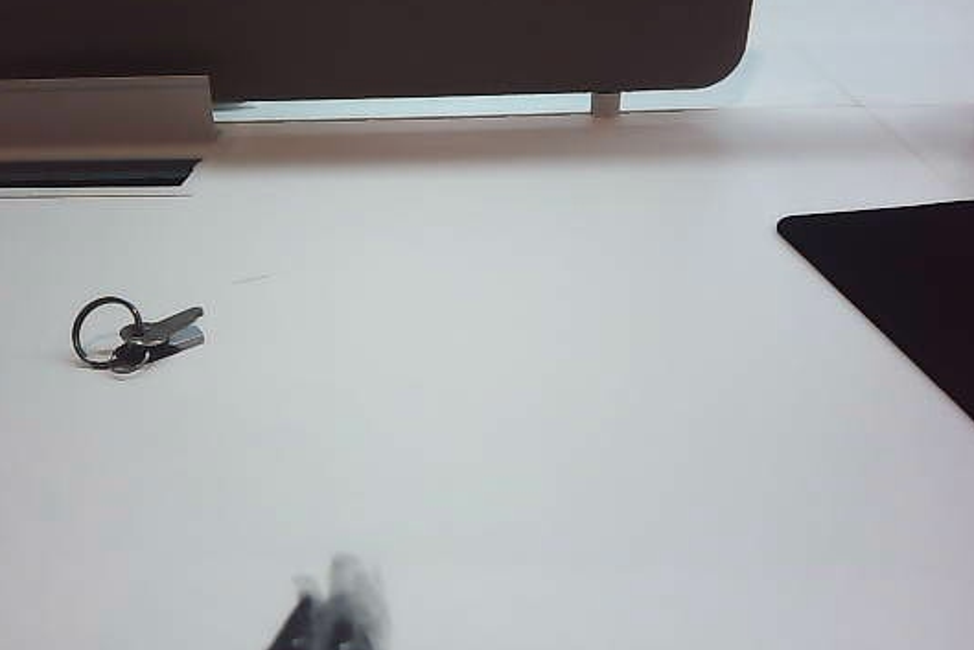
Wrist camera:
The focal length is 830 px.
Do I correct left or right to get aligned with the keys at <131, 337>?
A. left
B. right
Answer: A. left
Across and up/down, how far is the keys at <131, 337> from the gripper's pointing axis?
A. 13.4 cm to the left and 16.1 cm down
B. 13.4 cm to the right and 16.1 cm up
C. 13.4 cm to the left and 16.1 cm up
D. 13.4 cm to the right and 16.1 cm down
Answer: A. 13.4 cm to the left and 16.1 cm down
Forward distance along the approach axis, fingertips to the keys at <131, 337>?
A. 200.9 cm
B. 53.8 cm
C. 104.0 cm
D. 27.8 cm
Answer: D. 27.8 cm
